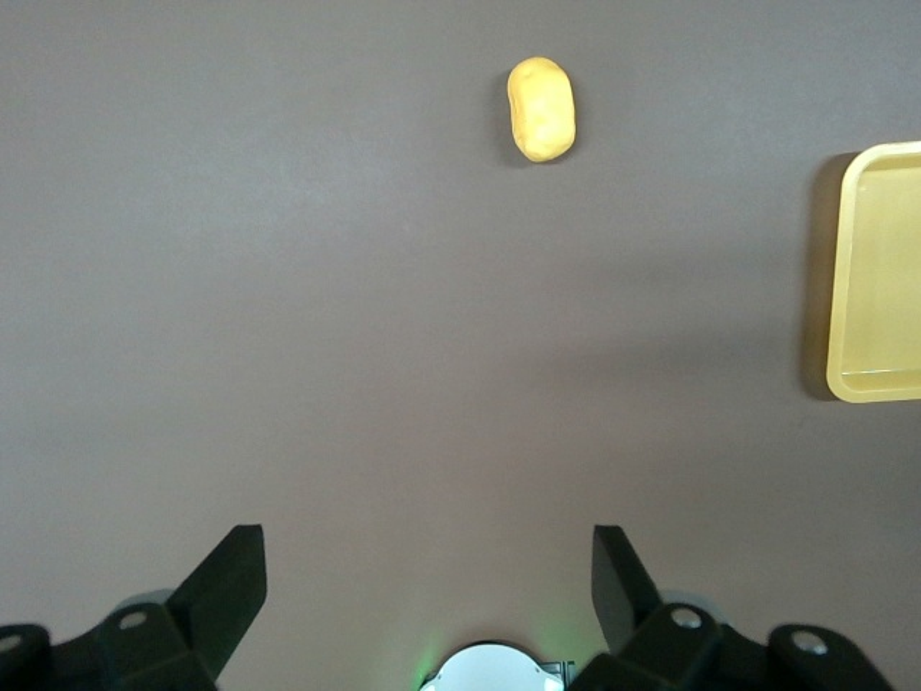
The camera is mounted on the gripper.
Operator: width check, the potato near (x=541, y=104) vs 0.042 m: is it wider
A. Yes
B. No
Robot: A.
